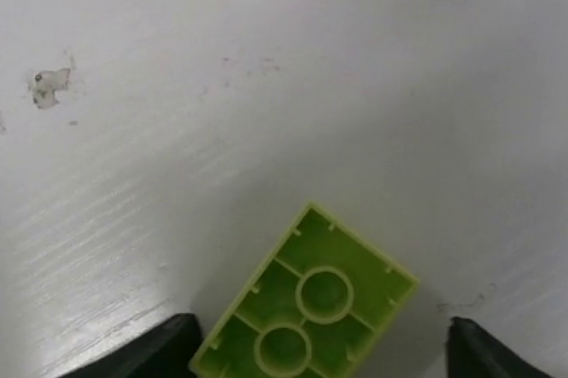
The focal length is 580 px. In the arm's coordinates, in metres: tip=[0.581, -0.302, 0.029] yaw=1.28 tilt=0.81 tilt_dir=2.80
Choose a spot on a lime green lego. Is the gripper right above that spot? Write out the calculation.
Lime green lego: pixel (304, 322)
Where the gripper would land: (312, 331)
Gap right in the image: about -0.001 m
Gap up in the image: about 0.005 m
Image right, in the arm's axes = (cos(yaw), sin(yaw)) = (cos(1.28), sin(1.28)) = (0.287, 0.958)
Image up, in the arm's axes = (-sin(yaw), cos(yaw)) = (-0.958, 0.287)
Move = gap right * image right + gap up * image up = -0.001 * (0.287, 0.958) + 0.005 * (-0.958, 0.287) = (-0.005, 0.000) m
Goal = tip + move = (0.581, -0.302) + (-0.005, 0.000) = (0.576, -0.302) m
Length of the move = sqrt((-0.005)^2 + 0.000^2) = 0.005 m
Lined up (within 0.02 m)? 0.005 < 0.02, so yes
